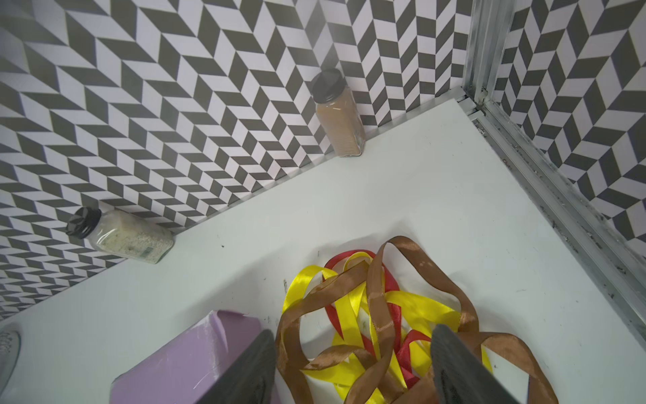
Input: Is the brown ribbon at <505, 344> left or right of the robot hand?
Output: Relative to the end effector, the brown ribbon at <505, 344> falls on the right.
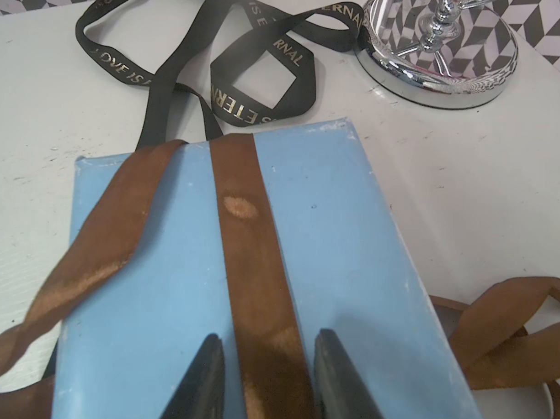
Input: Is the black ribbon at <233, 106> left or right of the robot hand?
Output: Relative to the end effector, the black ribbon at <233, 106> falls on the left.
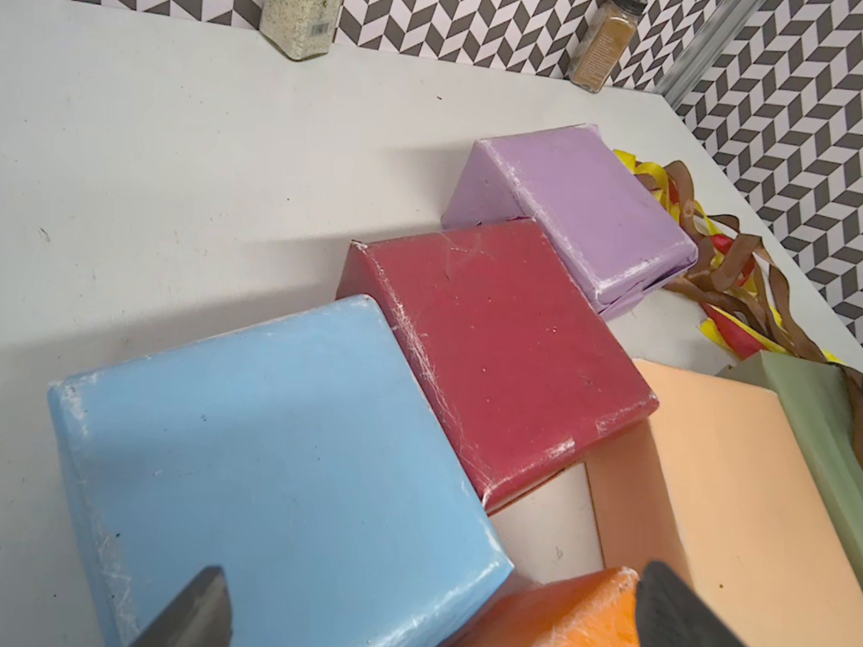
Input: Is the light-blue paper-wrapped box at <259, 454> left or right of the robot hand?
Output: Relative to the end effector, the light-blue paper-wrapped box at <259, 454> falls on the left.
